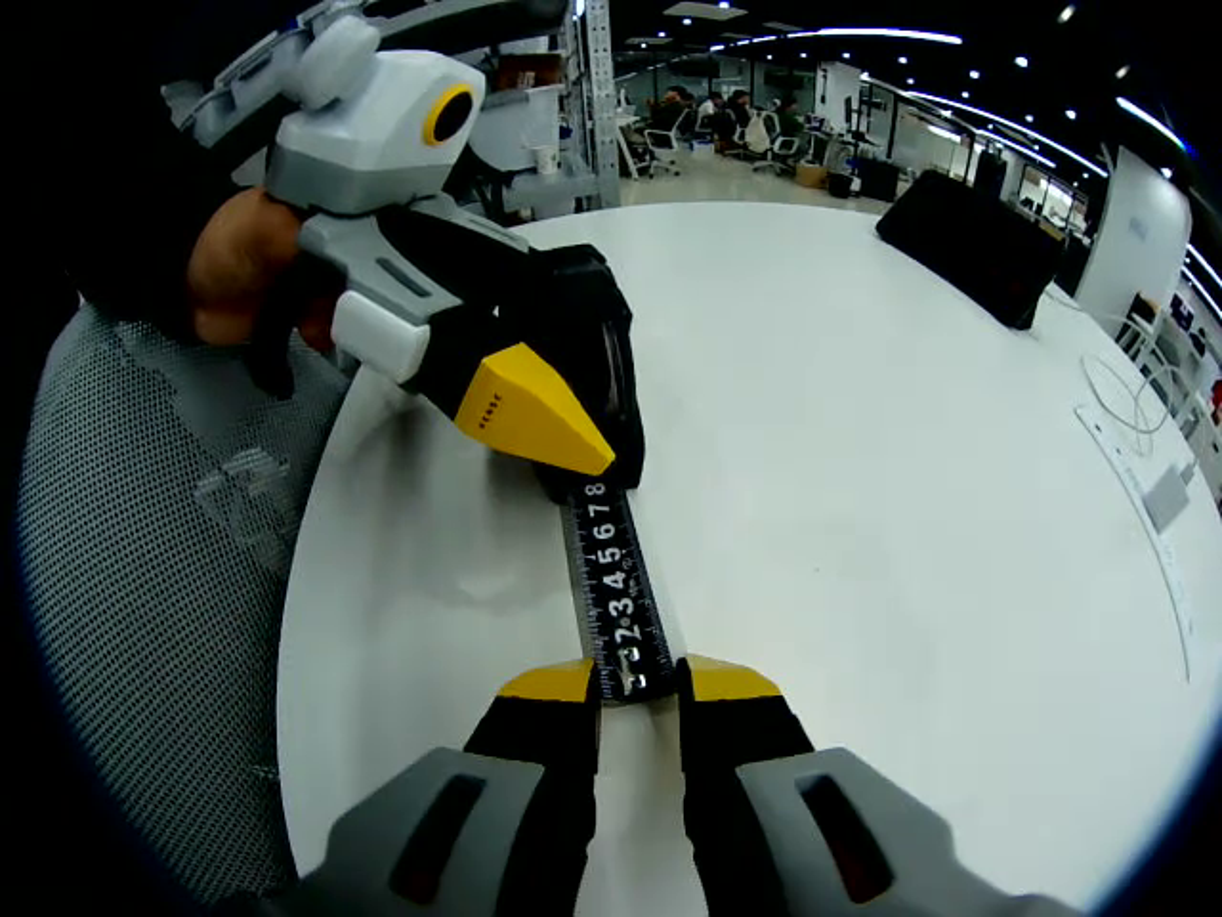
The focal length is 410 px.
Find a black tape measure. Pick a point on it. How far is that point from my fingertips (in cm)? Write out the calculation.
Where the fingertips would meet: at (639, 654), depth ≈ 12.5 cm
Black tape measure: at (617, 606), depth ≈ 12.4 cm
Ahead = object depth − fingertip depth = 12.4 − 12.5 = -0.1 cm
Right of the fingertips ≈ -0.7 cm
Down from the fingertips ≈ -1.8 cm
Distance = √(ahead² + right² + down²) = √((-0.1)² + (-0.7)² + (-1.8)²) = 1.9 cm
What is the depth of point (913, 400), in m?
0.195
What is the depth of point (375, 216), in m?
0.113
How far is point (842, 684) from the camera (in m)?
0.112
